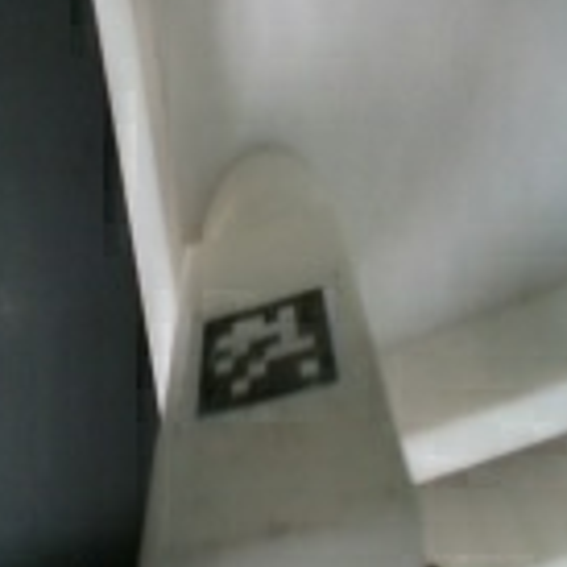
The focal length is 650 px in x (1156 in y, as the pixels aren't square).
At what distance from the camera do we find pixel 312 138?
0.500 feet

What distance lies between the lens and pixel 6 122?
0.148 meters

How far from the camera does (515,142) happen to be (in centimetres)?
15.7

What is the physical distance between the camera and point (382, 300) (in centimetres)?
16.2

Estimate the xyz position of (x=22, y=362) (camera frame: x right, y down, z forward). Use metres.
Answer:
(-0.065, 0.011, 0.160)

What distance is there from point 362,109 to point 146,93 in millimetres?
52

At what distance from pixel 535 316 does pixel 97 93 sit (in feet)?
0.352

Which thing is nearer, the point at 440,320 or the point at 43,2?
the point at 43,2

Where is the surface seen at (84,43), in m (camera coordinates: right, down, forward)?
(-0.045, -0.031, 0.146)

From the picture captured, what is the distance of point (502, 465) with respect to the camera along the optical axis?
0.579ft

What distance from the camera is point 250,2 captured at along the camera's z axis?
145 millimetres

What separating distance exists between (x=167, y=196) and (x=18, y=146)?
3.9 cm

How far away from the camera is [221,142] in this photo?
151 mm

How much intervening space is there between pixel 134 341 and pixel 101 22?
0.187ft

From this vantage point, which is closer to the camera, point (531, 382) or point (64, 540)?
point (531, 382)

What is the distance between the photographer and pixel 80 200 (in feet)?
0.502

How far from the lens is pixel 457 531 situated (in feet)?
0.547

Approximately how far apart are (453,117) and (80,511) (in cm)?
10.9

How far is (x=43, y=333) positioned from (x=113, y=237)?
0.023m

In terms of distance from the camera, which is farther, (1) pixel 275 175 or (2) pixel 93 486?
(2) pixel 93 486

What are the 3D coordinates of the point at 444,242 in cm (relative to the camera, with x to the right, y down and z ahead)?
(3.9, -0.6, 16.0)
